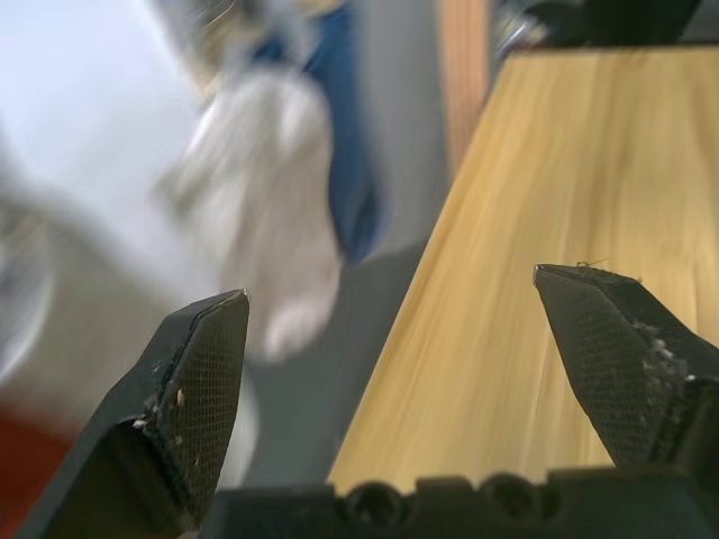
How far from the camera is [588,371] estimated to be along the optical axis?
0.084m

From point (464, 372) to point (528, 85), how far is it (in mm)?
353

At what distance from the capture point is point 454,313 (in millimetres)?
317

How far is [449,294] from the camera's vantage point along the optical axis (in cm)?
33.0

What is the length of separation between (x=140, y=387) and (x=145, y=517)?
0.71 inches

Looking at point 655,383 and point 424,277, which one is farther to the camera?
point 424,277

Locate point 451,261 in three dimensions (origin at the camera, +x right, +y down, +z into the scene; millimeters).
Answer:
(70, -6, 353)

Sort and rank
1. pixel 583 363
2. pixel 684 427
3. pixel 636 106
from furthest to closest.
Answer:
pixel 636 106
pixel 583 363
pixel 684 427

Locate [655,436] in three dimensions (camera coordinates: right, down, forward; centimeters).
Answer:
(4.4, 2.5, 6.5)

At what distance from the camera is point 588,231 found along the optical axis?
345 mm

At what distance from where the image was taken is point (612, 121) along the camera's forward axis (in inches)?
16.30

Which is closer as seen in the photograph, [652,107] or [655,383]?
[655,383]

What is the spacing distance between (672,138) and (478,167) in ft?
0.552

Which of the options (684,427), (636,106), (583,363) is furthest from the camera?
(636,106)

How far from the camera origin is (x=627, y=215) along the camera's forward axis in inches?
13.68

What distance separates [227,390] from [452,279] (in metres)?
0.270

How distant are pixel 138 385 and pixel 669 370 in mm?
77

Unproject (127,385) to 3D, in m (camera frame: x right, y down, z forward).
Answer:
(-0.036, 0.018, 0.066)

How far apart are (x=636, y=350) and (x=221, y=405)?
72 mm

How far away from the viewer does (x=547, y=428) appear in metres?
0.251

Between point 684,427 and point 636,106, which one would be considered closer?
point 684,427

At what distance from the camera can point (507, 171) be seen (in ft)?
1.318

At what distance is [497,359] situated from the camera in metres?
0.286
